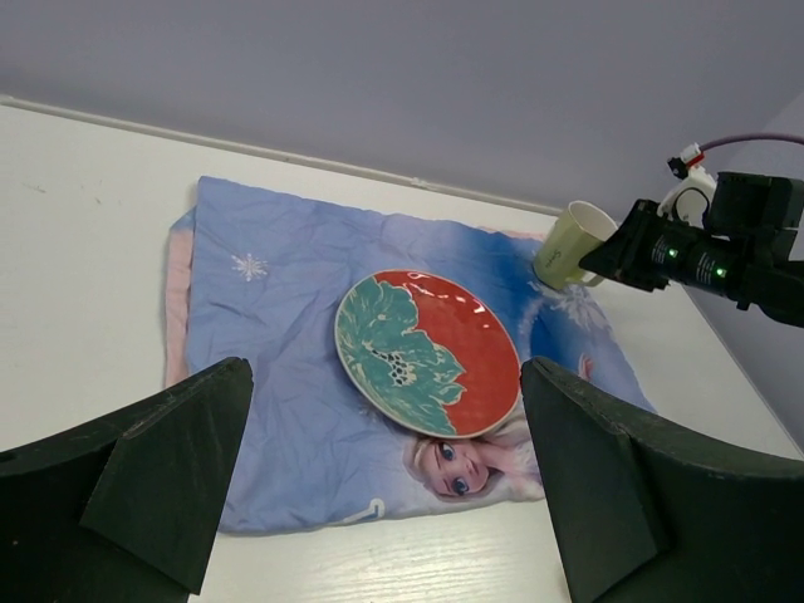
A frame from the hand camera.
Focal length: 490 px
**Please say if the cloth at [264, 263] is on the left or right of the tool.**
left

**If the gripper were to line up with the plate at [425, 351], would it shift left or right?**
right

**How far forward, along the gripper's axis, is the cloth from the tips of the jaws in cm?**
29.4

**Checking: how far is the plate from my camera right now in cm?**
53.9

